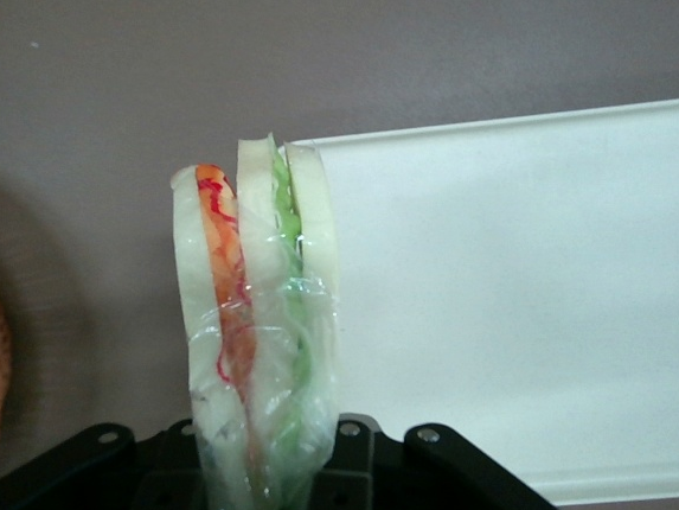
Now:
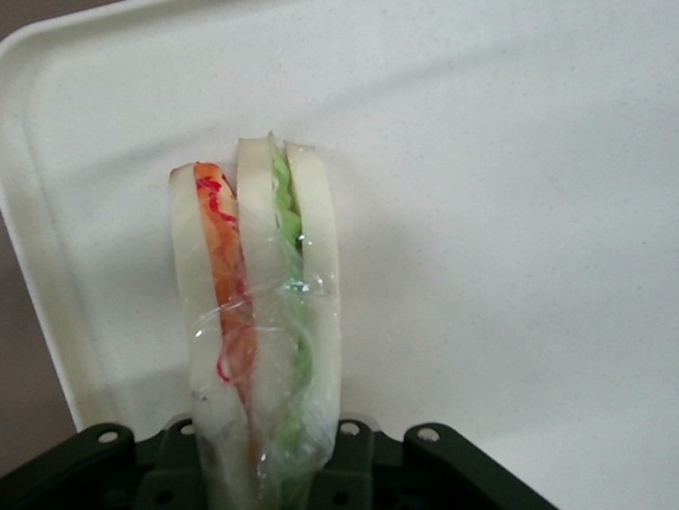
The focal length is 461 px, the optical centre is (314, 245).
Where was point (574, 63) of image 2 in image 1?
[578, 190]
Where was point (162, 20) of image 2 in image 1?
[363, 143]
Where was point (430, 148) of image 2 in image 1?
[498, 226]
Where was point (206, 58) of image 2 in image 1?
[383, 165]
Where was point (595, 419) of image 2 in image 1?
[578, 391]
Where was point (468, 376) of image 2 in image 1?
[506, 358]
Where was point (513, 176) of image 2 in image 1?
[541, 245]
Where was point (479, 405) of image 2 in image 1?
[511, 376]
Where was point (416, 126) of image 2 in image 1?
[491, 213]
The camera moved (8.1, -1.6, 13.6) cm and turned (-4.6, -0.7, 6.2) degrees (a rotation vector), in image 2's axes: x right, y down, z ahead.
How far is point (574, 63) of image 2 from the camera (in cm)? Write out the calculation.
In image 1: (578, 190)
Lens distortion: small
With the camera's turn undone = (578, 190) rotated by (4.6, 0.7, -6.2) degrees = (580, 122)
Shift in y = 122 - 63 = 59 px
Pixels from centre = 122 - 245 = -123 px
Depth = (focal length * move down - pixels from centre * move ahead) / shift = (461 * (-1.6) - (-123) * 13.6) / 59 = (-737.6 - (-1672.8)) / 59 = 935.2 / 59 = 15.9 cm
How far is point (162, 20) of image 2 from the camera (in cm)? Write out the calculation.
In image 1: (363, 143)
Lens distortion: small
With the camera's turn undone = (363, 143) rotated by (4.6, 0.7, -6.2) degrees = (356, 98)
Shift in x = 356 - 162 = 194 px
Pixels from centre = 356 - 314 = 42 px
Depth = (focal length * move right - pixels from centre * move ahead) / shift = (461 * 8.1 - 42 * 13.6) / 194 = (3734.1 - 571.2) / 194 = 3162.9 / 194 = 16.3 cm
